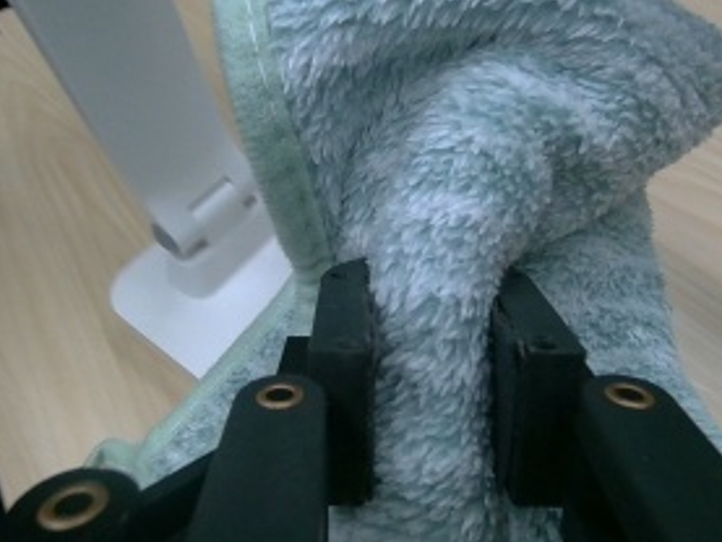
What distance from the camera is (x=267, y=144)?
87 mm

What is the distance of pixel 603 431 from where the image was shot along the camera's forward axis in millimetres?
61

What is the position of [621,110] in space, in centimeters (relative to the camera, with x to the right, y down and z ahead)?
(4.3, -2.6, 9.2)

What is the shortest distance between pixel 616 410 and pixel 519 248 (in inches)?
1.33

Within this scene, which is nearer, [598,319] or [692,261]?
[598,319]

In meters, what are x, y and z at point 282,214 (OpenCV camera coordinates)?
(-0.013, -0.009, 0.093)

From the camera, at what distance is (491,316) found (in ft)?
0.277

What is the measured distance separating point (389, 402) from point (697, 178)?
0.205 metres

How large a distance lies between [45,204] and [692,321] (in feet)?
0.908

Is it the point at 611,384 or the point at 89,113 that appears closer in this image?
the point at 611,384

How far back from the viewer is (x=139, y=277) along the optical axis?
232 mm

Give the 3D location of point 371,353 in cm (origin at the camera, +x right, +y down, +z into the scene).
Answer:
(0.1, 1.1, 7.4)

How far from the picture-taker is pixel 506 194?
0.286ft

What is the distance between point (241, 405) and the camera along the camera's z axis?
0.066 metres

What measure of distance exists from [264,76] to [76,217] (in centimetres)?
21.2

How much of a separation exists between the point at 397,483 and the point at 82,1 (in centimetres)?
14.3

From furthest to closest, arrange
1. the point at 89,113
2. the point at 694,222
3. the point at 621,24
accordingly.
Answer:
the point at 694,222 > the point at 89,113 > the point at 621,24

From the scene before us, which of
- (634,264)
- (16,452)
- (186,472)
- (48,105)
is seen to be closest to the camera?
(186,472)

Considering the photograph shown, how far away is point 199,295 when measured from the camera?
8.68 inches

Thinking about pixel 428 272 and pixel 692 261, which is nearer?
pixel 428 272

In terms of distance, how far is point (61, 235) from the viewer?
25.4 cm

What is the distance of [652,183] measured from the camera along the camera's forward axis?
0.748 feet

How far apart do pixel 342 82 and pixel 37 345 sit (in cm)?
18.7
